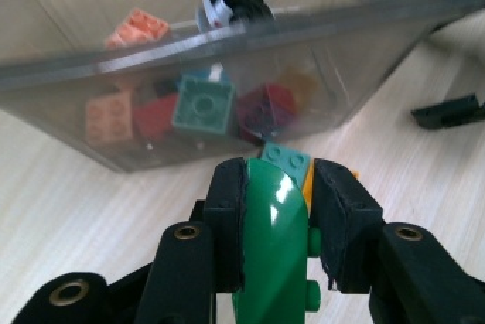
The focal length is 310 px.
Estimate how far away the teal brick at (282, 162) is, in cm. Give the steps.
Physical size ≈ 3.2 cm
Opposite edges: (261, 154), (306, 172)
Size in pixels = √((306 − 261)² + (172 − 154)²) = 48 px
Depth = focal length × physical size / size in pixels = 310 × 3.2 / 48 = 20.7 cm
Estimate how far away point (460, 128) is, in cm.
24.0
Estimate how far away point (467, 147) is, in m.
0.235
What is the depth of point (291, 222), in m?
0.092
